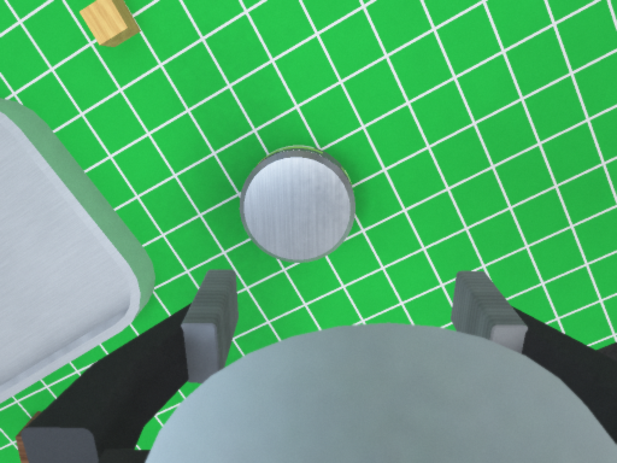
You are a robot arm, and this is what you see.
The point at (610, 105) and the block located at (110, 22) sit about 14.0in from each other.
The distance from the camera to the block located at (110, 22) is 12.2in.
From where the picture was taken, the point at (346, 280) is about 15.3in away.
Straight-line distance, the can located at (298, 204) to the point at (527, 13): 8.1in.
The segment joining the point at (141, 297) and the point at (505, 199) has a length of 11.7in.
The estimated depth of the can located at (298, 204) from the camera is 13.1in.
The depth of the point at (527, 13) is 12.5in.
